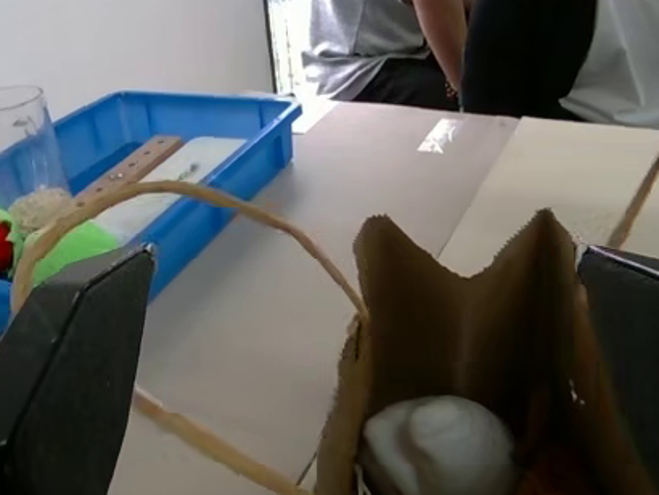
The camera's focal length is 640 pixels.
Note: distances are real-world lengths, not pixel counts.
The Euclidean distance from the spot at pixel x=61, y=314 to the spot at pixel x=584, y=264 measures 79 mm.
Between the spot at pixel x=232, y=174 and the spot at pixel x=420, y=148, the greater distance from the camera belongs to the spot at pixel x=420, y=148.
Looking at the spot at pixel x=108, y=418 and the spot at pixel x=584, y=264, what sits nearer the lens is the spot at pixel x=108, y=418.
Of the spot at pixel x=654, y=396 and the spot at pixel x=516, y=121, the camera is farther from the spot at pixel x=516, y=121.
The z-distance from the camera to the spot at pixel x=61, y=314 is 72 mm.
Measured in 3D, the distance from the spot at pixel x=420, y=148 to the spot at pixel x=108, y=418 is 643 mm.
